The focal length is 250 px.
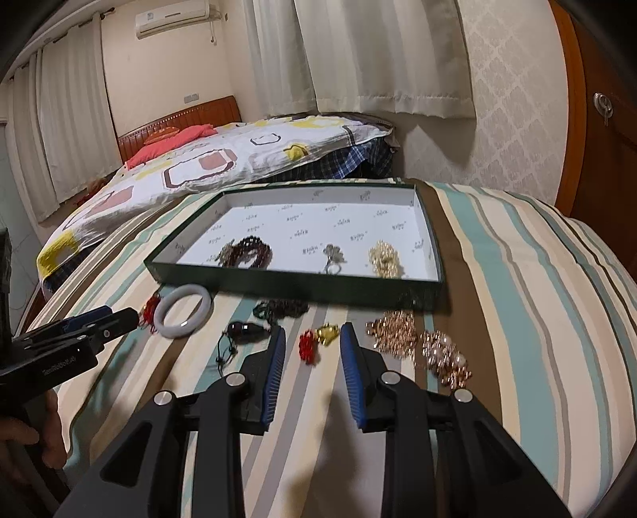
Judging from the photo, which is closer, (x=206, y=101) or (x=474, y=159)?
(x=474, y=159)

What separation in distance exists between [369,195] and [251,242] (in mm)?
189

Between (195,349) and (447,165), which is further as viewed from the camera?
(447,165)

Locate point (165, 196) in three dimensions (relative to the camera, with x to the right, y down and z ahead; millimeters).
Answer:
(-434, -229, 610)

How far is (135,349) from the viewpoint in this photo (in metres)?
0.20

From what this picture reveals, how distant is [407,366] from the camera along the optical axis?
15.8cm

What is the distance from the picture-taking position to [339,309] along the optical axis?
0.693 ft

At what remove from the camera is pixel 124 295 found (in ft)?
0.88

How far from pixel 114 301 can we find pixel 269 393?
32.3 centimetres

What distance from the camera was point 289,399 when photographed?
0.500 feet

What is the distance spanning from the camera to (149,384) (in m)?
0.16

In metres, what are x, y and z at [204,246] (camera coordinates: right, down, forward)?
(-0.155, -0.039, 0.328)

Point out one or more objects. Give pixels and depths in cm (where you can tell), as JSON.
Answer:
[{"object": "dark red bead bracelet", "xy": [253, 251]}, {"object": "dark green tray", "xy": [303, 281], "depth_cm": 20.4}, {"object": "rose-gold chains", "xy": [422, 347]}, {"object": "ring", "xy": [333, 259]}]

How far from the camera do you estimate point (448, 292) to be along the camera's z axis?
0.662 ft

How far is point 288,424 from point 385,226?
255 mm

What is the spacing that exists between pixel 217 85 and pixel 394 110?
94.19 inches

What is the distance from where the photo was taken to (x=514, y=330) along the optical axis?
6.03 inches

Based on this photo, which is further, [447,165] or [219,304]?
[447,165]
